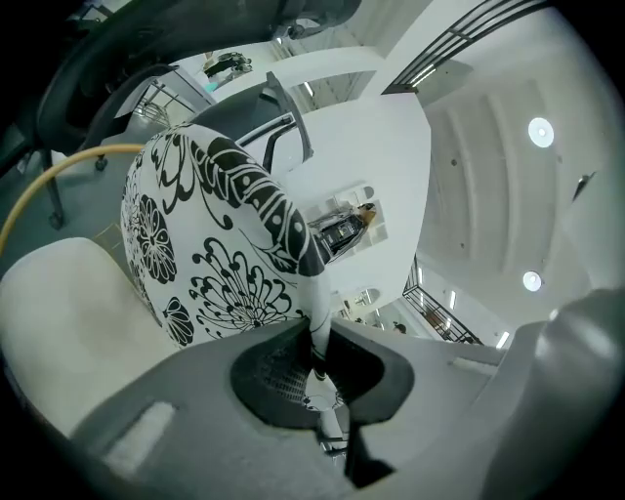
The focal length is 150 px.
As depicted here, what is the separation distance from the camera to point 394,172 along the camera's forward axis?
6.842ft

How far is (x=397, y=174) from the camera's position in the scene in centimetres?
210.1

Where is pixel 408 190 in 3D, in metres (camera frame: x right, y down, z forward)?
(1.635, -0.980, 2.203)

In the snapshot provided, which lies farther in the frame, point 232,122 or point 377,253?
point 377,253

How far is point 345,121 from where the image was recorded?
1816 mm

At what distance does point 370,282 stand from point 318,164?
220.6cm

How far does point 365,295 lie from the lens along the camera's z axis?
113.69 inches

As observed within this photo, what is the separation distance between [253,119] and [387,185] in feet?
6.93

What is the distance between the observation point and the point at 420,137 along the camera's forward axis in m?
1.96

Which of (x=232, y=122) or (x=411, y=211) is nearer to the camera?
(x=232, y=122)

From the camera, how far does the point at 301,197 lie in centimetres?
207.3

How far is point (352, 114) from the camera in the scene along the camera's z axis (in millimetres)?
1788

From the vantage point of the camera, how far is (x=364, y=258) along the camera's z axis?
7.977ft

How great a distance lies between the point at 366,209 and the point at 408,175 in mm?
1568

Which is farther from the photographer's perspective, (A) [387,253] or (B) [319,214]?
(A) [387,253]

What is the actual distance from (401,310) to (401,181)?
4042mm

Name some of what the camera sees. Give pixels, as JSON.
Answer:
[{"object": "seat", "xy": [69, 313]}, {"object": "cushion", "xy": [194, 244]}]

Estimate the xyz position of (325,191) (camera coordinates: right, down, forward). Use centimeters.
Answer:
(17.4, -81.6, 207.7)
